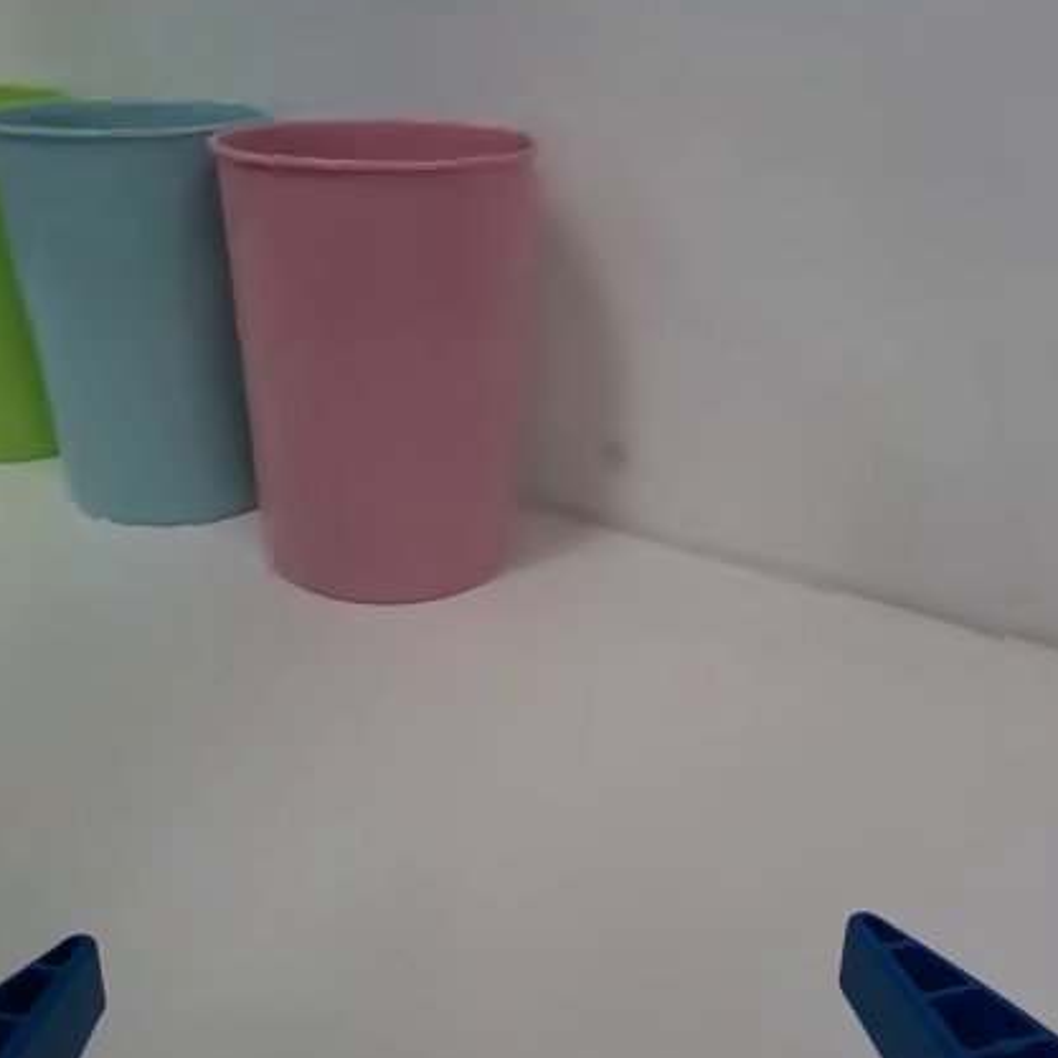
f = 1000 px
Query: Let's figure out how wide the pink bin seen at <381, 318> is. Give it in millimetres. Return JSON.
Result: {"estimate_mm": 142}
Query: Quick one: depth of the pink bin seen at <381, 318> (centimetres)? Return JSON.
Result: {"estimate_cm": 45.8}
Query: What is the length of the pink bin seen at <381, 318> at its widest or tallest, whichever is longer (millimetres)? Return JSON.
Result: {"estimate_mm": 263}
